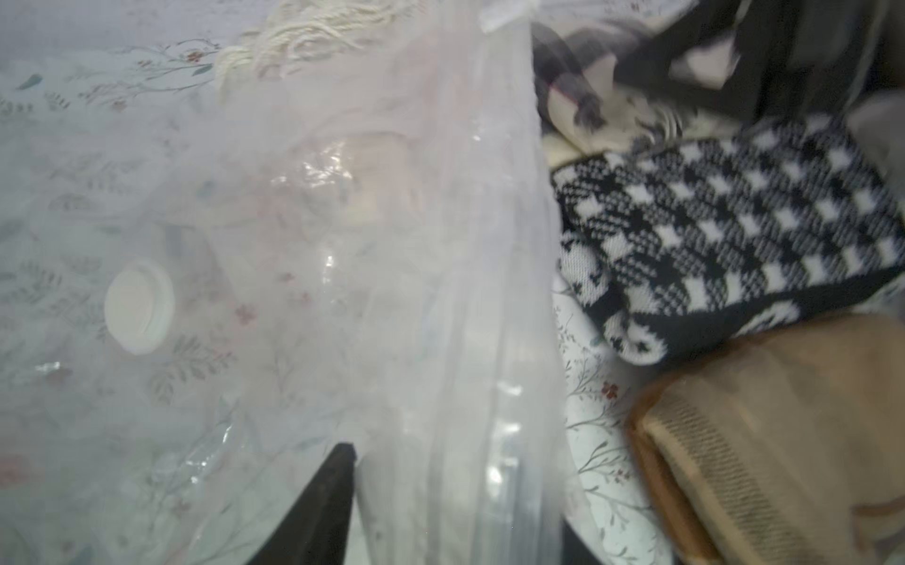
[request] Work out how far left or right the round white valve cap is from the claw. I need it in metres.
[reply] 0.224 left
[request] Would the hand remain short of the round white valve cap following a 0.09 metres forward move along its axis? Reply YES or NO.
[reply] YES
